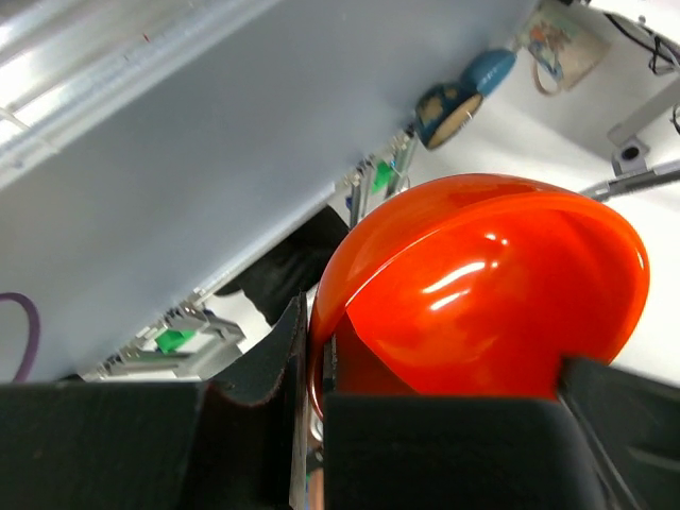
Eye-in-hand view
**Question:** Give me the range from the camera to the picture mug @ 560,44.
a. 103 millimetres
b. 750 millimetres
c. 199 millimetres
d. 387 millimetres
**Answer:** b

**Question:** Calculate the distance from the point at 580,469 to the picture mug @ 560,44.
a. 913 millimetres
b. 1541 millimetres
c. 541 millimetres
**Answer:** a

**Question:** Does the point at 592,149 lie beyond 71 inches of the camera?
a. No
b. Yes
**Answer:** a

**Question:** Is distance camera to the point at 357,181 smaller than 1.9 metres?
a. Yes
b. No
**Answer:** a

